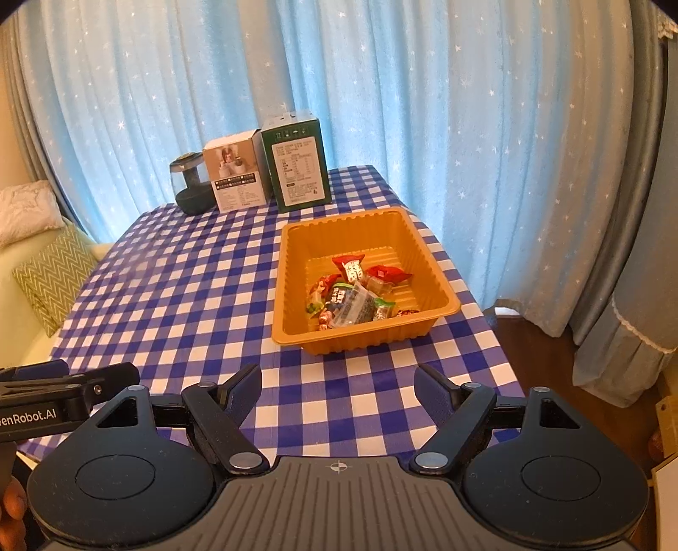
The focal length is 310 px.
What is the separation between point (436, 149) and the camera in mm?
892

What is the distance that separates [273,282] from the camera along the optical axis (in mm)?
533

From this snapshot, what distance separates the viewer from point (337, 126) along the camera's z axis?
864mm

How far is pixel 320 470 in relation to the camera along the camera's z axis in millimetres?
55

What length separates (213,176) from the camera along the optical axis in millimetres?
732

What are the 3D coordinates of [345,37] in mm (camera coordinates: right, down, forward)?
(22, -711, 670)

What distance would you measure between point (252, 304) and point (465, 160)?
0.791 meters

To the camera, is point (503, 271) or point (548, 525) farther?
point (503, 271)

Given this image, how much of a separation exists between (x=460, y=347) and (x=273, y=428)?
0.245 meters

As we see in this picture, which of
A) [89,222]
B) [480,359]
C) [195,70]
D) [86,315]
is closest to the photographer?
[480,359]

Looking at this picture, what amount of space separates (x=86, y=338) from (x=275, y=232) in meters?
0.461

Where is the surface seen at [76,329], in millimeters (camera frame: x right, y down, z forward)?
(-553, 76, 503)

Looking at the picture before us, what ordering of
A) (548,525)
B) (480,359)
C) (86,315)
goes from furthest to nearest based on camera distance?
(86,315)
(480,359)
(548,525)

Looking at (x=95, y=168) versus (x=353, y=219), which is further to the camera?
(x=95, y=168)

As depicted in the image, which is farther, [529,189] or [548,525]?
[529,189]

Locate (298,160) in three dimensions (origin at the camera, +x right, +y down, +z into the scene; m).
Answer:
(-0.087, -0.292, 0.651)

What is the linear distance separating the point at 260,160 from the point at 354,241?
37.8 centimetres

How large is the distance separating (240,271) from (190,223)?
33.1 centimetres

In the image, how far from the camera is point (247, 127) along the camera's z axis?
38.38 inches

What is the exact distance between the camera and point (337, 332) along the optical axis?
1.125 ft

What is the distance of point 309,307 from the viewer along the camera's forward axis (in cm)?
46.1

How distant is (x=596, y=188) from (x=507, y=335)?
76.2 cm

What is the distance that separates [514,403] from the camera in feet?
0.267
